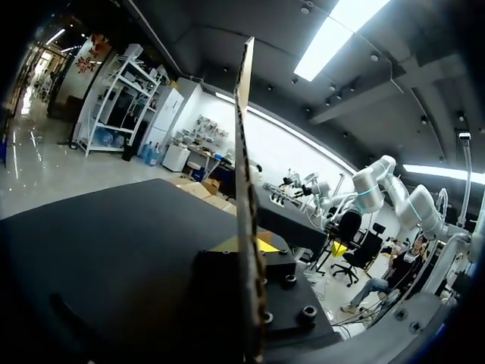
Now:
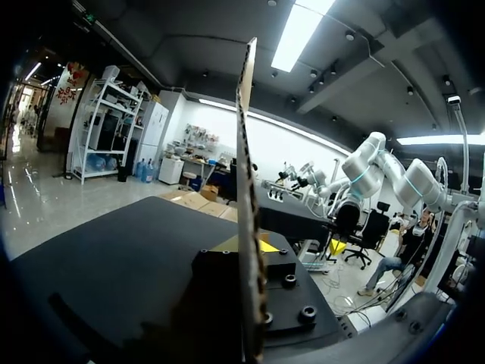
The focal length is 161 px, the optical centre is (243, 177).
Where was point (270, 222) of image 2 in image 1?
[269, 224]
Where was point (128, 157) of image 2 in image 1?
[136, 137]
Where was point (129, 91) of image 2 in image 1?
[148, 72]
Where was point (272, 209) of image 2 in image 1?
[273, 212]
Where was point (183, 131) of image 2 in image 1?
[194, 121]
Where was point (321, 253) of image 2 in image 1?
[312, 263]
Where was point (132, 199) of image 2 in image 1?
[133, 179]
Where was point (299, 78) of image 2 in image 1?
[318, 89]
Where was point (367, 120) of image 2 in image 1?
[377, 141]
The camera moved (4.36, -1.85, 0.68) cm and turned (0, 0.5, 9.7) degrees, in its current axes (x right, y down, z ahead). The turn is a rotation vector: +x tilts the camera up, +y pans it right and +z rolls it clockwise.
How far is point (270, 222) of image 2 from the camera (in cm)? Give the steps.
Match in image 1: (269, 224)
Lens distortion: small
Corrected for the turn = (269, 224) rotated by (0, -0.5, -9.7) degrees = (275, 219)
Disparity in x = 275 - 270 = 5 px, too small to triangulate
Estimated depth ≈ 123.4 cm
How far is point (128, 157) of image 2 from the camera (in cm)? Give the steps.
Match in image 1: (136, 137)
Lens distortion: too large to triangulate
Estimated depth ≈ 303.1 cm
